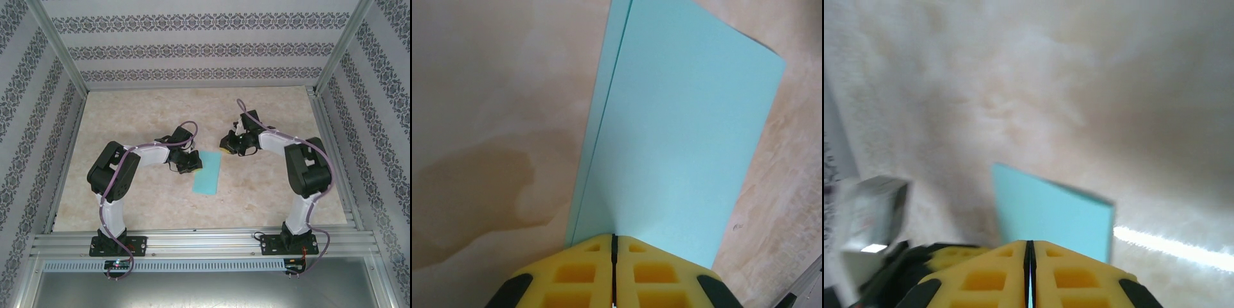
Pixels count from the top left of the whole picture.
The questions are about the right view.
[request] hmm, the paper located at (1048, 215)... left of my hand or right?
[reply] right
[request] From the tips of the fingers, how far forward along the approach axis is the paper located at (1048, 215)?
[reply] 5.6 centimeters
